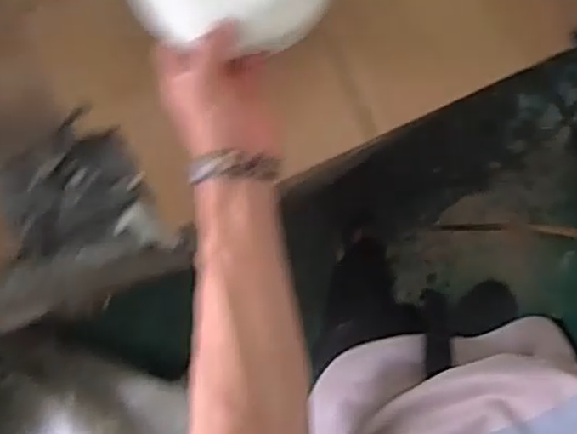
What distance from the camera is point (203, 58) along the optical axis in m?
0.511

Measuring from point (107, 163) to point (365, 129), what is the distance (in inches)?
10.77

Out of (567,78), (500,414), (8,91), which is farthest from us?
(567,78)

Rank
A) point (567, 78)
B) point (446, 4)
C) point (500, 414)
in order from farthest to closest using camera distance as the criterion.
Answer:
point (567, 78), point (446, 4), point (500, 414)

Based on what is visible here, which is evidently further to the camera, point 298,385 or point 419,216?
point 419,216

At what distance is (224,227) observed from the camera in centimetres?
51.9

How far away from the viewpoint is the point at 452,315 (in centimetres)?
148.8

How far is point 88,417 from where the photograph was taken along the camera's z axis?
147.9cm

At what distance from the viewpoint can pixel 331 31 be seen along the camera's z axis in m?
0.686

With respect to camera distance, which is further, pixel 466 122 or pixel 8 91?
pixel 466 122

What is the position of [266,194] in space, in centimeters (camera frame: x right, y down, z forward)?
(-1.4, -1.8, 52.6)

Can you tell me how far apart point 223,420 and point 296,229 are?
99.3 centimetres

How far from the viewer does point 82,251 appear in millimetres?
781

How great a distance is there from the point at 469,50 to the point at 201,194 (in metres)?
0.354

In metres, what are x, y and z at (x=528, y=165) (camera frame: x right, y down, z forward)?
(0.531, -0.112, 1.401)

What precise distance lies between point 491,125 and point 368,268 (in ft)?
1.361

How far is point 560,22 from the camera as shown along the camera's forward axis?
67.1 centimetres

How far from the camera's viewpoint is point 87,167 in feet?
2.472

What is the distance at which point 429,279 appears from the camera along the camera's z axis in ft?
4.787

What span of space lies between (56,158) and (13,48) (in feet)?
0.408

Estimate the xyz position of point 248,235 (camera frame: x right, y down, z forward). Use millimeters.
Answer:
(-26, 12, 515)

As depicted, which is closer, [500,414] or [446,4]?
[500,414]

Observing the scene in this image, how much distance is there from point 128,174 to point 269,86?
0.182 meters
